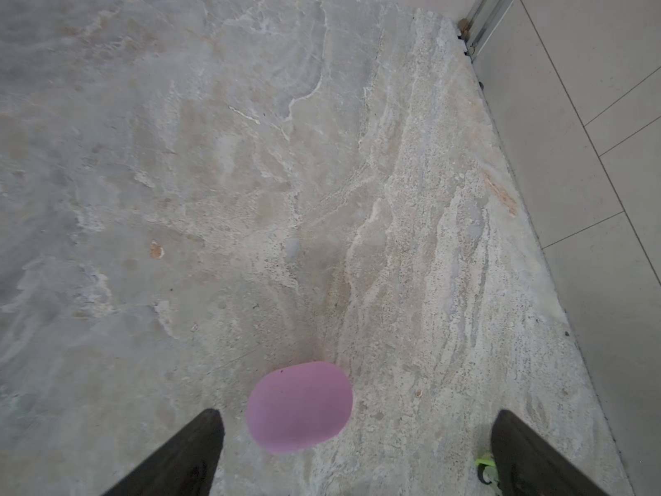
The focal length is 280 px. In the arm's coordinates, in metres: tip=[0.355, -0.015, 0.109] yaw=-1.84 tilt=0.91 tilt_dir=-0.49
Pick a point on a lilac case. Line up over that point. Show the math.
Lilac case: at (300, 408)
Where the gripper would land: (319, 411)
Gap right in the picture ≈ -0.012 m
Gap up in the picture ≈ 0.001 m
Picture right, in the arm's axes = (cos(yaw), sin(yaw)) = (cos(-1.84), sin(-1.84)) = (-0.266, -0.964)
Picture up, in the arm's axes = (-sin(yaw), cos(yaw)) = (0.964, -0.266)
Move = gap right × picture right + gap up × picture up = -0.012 × (-0.266, -0.964) + 0.001 × (0.964, -0.266) = (0.004, 0.011) m
Goal = tip + move = (0.355, -0.015) + (0.004, 0.011) = (0.359, -0.004) m
Distance to move = √(0.004² + 0.011²) = 0.012 m
Lined up before the move (within 0.02 m)? 0.012 < 0.02, so yes
